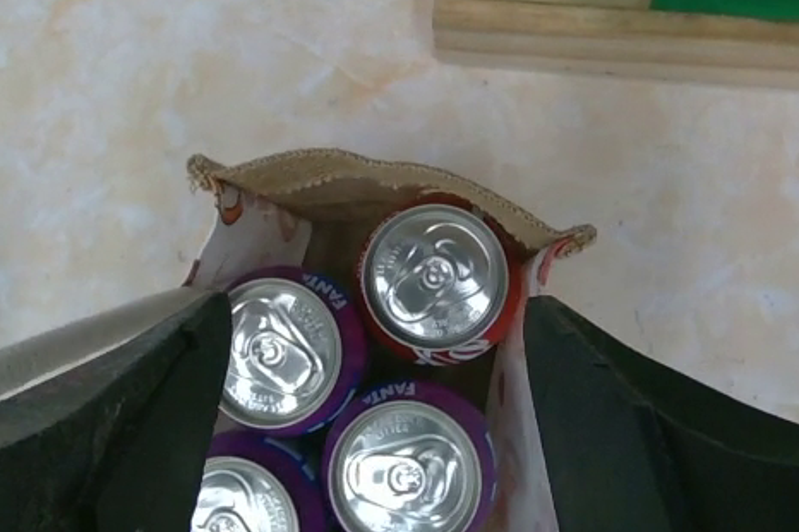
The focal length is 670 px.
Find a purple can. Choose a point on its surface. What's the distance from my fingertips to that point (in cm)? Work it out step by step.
Where the fingertips would meet: at (377, 304), depth ≈ 14.9 cm
Purple can: at (407, 457), depth ≈ 23.6 cm
Forward = object depth − fingertip depth = 23.6 − 14.9 = 8.7 cm
Right of the fingertips ≈ 0.8 cm
Down from the fingertips ≈ 6.6 cm
Straight-line distance = √(forward² + right² + down²) = √(8.7² + 0.8² + 6.6²) = 10.9 cm
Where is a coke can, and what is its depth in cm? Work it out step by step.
Location: (441, 285)
Edges: (423, 205), (458, 363)
Apparent span = √((458 − 423)² + (363 − 205)²) = 162 px
Actual span ≈ 6.0 cm
Distance from the camera = focal length × actual span ÷ apparent span = 670 × 6.0 ÷ 162 = 24.8 cm
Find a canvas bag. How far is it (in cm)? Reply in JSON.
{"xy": [285, 217], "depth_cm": 29.7}
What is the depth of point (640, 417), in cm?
8.1
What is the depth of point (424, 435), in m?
0.238
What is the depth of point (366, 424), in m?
0.240
